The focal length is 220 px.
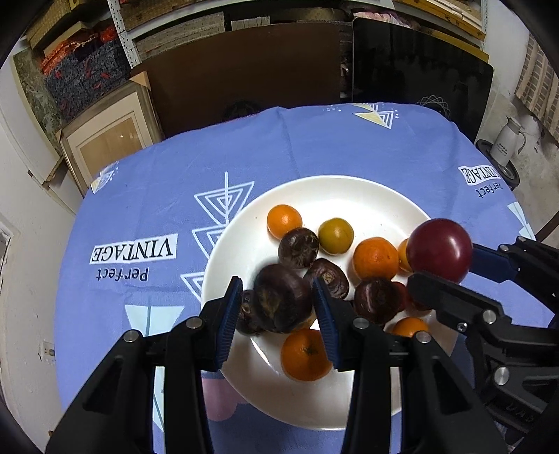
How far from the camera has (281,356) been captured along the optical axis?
14.8 centimetres

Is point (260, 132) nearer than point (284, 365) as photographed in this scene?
No

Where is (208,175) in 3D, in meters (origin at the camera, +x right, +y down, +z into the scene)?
(-0.103, -0.082, 0.306)

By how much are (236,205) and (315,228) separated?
106 millimetres

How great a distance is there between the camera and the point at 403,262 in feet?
0.588

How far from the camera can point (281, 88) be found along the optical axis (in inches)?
30.54

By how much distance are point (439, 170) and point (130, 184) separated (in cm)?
53.4

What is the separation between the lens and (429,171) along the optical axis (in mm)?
264

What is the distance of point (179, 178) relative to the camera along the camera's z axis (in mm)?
311

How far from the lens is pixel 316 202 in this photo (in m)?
0.240

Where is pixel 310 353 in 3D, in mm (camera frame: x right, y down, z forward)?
(25, 90, 137)

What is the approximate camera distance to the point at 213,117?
83.5 centimetres

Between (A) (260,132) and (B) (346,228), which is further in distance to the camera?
(A) (260,132)

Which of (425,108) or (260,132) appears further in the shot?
(425,108)

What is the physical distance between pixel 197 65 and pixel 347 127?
72.1 cm

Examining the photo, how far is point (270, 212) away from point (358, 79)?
36.44 inches

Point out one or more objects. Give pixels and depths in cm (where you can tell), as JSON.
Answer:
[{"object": "black panel", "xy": [419, 70]}, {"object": "blue tablecloth", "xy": [147, 196], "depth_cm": 30.0}, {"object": "white plate", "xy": [367, 196], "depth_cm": 23.0}, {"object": "white kettle", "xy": [507, 141]}, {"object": "brown board", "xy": [245, 80], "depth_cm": 72.7}, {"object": "dark water chestnut", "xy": [281, 302]}]

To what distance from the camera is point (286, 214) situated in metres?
0.209
